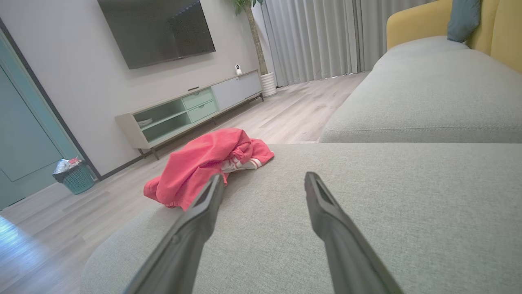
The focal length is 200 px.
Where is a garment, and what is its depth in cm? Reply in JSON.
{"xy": [223, 152], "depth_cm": 36.4}
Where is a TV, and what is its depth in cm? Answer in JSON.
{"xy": [158, 27], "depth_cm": 214.4}
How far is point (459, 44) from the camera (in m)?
1.234
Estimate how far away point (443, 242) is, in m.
0.176
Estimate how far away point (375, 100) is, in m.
0.637
